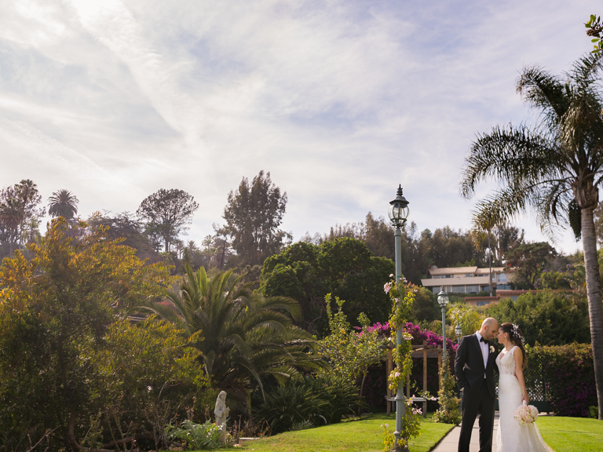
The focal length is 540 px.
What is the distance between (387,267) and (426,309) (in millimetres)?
13296

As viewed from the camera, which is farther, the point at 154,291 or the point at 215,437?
the point at 154,291

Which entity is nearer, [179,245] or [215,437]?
[215,437]

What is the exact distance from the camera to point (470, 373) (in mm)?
7071

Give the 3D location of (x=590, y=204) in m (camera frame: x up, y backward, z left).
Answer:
(0.68, -17.51, -9.23)

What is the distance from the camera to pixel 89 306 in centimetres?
1100

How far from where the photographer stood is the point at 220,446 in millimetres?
10113

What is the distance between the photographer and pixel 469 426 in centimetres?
699

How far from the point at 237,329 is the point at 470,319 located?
2155cm

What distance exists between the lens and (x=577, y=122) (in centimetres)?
1606

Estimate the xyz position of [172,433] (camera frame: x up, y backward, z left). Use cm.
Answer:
(-405, -1036, 252)

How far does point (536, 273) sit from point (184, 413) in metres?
57.9

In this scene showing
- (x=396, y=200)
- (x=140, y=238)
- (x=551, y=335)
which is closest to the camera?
(x=396, y=200)

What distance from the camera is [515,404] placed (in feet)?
23.4

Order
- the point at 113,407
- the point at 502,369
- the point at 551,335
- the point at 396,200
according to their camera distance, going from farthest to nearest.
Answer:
the point at 551,335 > the point at 113,407 > the point at 396,200 > the point at 502,369

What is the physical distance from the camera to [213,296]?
17.1 meters

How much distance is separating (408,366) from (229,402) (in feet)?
29.2

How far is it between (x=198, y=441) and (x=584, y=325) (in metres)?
27.5

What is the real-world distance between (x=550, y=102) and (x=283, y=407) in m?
12.9

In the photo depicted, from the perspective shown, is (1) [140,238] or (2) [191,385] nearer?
(2) [191,385]

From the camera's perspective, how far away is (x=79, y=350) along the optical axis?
34.9 ft

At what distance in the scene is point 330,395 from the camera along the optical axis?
634 inches

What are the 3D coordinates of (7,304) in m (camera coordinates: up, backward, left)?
(-1.53, -10.20, 5.68)
